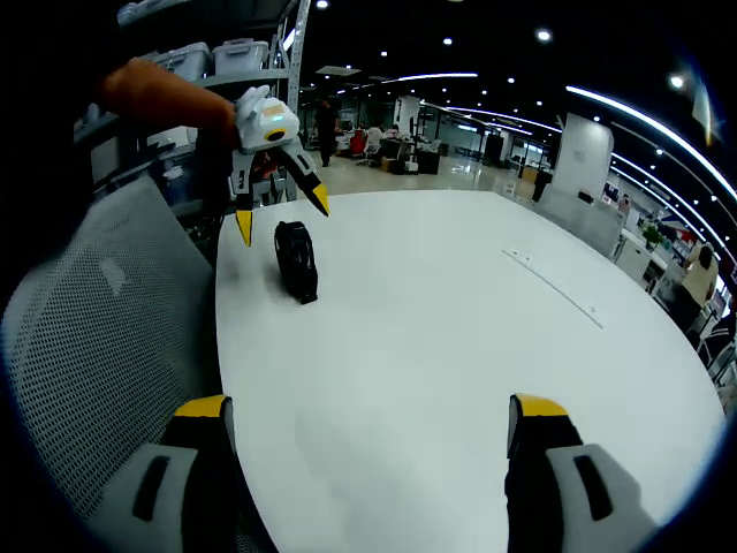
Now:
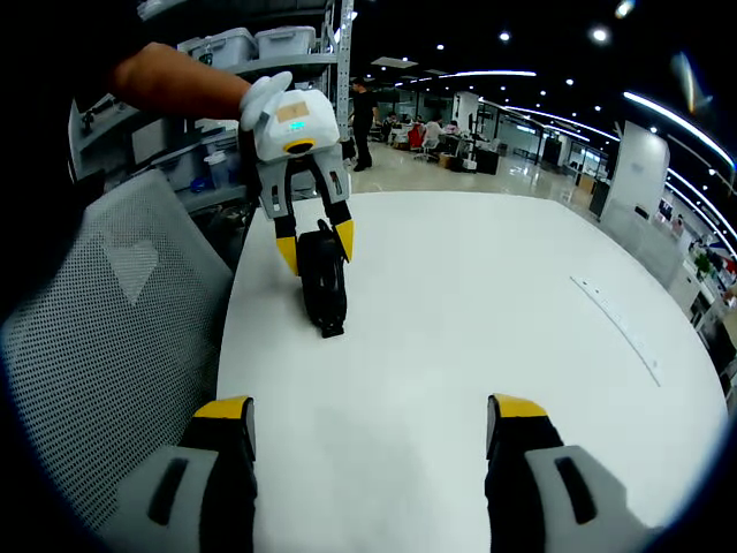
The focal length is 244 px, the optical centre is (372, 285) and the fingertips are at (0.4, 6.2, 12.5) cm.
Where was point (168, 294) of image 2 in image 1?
[155, 295]
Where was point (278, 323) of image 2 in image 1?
[256, 316]
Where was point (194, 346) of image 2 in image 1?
[179, 345]
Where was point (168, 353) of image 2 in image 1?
[157, 352]
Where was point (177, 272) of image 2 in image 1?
[163, 273]
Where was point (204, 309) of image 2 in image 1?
[187, 309]
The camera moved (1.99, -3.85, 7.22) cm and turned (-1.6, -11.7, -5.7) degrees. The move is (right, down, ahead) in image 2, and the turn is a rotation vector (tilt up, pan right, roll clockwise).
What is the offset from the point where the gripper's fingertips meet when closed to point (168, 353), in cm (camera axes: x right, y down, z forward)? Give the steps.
In image 1: (157, 352)
Lens distortion: too large to triangulate
Estimated depth ≈ 17.1 cm
Right of the camera ≈ -20.2 cm
Down from the camera ≈ 6.7 cm
Offset = (right, down, depth) − fingertips = (-20.2, 6.7, 17.1) − (0.4, 6.2, 12.5) = (-20.6, 0.5, 4.6) cm
Between the fingers? no
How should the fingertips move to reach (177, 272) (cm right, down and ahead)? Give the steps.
In image 1: (163, 273)
Lens distortion: too large to triangulate
Estimated depth ≈ 22.4 cm
Right of the camera ≈ -23.4 cm
Down from the camera ≈ -1.6 cm
Offset = (right, down, depth) − fingertips = (-23.4, -1.6, 22.4) − (0.4, 6.2, 12.5) = (-23.8, -7.8, 9.9) cm
Between the fingers? no
